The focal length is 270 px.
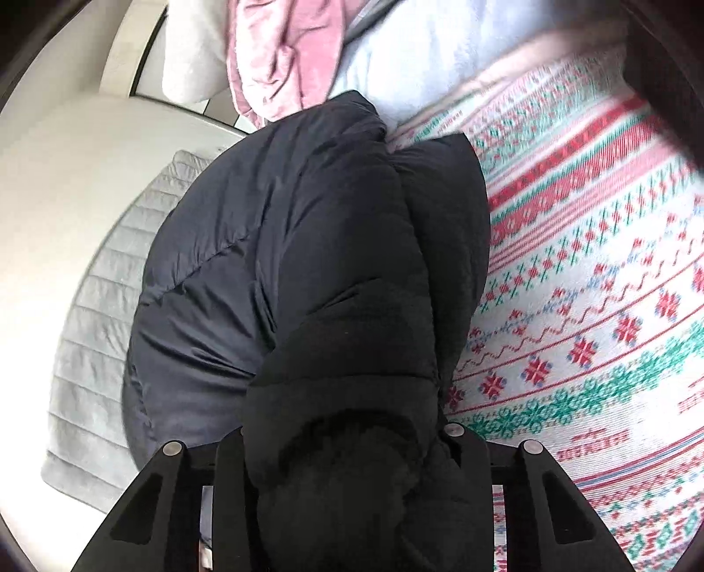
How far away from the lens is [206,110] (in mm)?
1523

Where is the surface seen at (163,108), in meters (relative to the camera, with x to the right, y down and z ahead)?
(-1.458, -1.502, 1.314)

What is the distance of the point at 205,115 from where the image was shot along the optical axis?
155.2 centimetres

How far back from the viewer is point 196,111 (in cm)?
149.9

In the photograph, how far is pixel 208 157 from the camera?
130.1cm

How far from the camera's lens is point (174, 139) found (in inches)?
49.78

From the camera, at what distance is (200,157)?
1.251m

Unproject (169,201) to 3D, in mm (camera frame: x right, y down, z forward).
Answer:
(-867, -479, 1016)

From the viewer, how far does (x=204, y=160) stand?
49.03 inches

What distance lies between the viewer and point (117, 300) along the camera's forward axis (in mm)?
710

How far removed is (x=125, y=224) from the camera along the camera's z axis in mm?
849

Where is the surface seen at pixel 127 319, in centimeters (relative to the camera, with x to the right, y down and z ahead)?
(-77.4, 5.7, 70.5)
